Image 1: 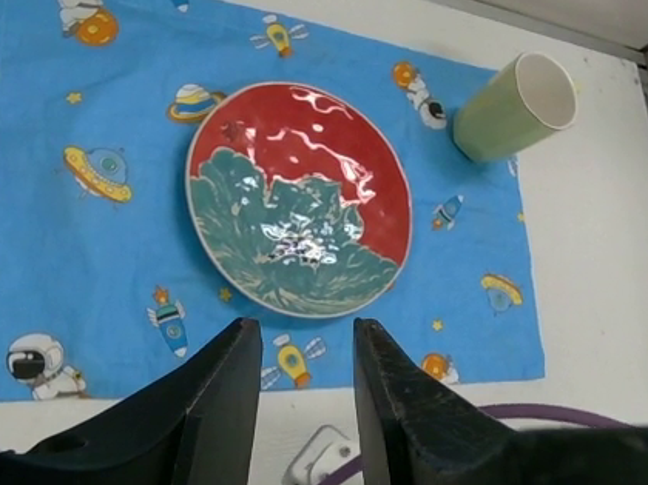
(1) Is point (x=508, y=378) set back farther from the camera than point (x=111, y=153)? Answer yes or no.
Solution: Yes
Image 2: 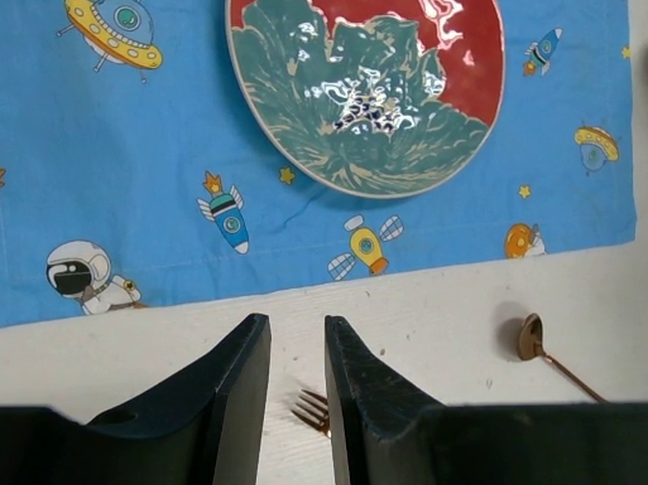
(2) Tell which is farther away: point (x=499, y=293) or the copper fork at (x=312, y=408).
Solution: Point (x=499, y=293)
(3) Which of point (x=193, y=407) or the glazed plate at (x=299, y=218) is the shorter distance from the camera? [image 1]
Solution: Point (x=193, y=407)
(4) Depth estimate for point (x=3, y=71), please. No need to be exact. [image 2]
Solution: About 28 cm
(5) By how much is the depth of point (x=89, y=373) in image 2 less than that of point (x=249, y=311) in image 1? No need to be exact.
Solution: 20 cm
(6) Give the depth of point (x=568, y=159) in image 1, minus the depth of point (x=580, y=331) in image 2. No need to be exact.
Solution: 29 cm
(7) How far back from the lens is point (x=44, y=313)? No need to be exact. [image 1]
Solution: About 43 cm
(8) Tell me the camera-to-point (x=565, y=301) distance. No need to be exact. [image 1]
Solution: About 67 cm
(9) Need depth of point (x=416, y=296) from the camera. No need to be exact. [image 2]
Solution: About 39 cm
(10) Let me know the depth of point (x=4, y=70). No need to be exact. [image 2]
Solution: About 28 cm
